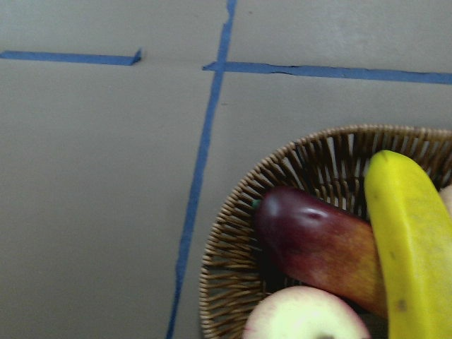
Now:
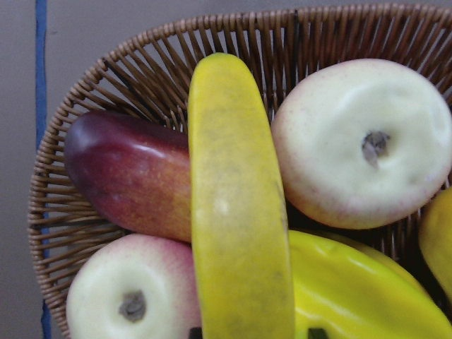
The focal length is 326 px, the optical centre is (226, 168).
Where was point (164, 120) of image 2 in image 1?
[315, 192]
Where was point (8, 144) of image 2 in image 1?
[162, 190]
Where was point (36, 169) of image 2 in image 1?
[218, 218]
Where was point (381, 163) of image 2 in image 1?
out of view
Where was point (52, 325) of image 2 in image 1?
out of view
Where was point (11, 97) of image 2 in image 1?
[173, 152]
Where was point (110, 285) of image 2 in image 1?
[307, 328]
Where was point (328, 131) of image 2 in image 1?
out of view
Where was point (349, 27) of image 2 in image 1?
out of view
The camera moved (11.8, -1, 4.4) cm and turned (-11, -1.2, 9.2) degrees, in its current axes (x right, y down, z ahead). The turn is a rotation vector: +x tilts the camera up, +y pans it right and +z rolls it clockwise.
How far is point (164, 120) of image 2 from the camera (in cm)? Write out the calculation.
Match in image 1: (315, 192)
Lens distortion: small
With the camera's turn undone = (315, 192) rotated by (11, 1.2, -9.2) degrees = (321, 114)
Parallax in x = 321 - 164 = 157 px
Pixels from centre = 321 - 226 = 95 px
Depth = (focal length * move right - pixels from centre * move ahead) / parallax = (326 * 11.8 - 95 * 4.4) / 157 = (3846.8 - 418) / 157 = 3428.8 / 157 = 21.8 cm
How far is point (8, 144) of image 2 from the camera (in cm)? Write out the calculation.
Match in image 1: (162, 190)
Lens distortion: small
With the camera's turn undone = (162, 190) rotated by (11, 1.2, -9.2) degrees = (168, 137)
Parallax in x = 168 - 8 = 160 px
Pixels from centre = 168 - 226 = -58 px
Depth = (focal length * move right - pixels from centre * move ahead) / parallax = (326 * 11.8 - (-58) * 4.4) / 160 = (3846.8 - (-255.2)) / 160 = 4102 / 160 = 25.6 cm
